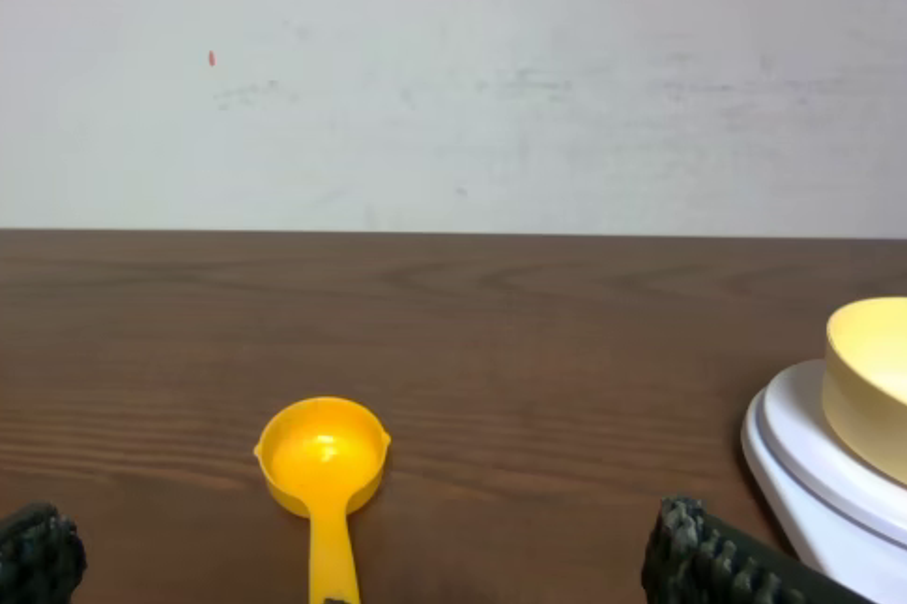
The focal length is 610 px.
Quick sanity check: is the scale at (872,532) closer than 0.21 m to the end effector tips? no
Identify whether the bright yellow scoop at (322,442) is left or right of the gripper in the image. left
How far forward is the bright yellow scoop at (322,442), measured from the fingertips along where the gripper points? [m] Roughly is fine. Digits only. 0.20
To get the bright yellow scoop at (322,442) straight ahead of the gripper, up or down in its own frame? down
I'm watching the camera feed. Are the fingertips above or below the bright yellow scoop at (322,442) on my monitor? below
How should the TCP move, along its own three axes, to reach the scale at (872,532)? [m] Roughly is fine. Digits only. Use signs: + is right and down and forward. 0.22, 0.12, 0.12
